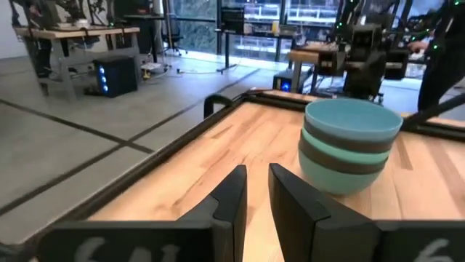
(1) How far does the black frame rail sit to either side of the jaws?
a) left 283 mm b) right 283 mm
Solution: a)
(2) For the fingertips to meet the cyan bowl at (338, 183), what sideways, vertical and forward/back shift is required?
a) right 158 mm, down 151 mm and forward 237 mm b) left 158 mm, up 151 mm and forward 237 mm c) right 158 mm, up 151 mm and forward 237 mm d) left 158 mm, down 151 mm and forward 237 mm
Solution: a)
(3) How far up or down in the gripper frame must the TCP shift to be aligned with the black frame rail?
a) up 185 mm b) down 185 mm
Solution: b)
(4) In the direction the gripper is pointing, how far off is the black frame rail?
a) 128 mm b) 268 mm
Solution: a)
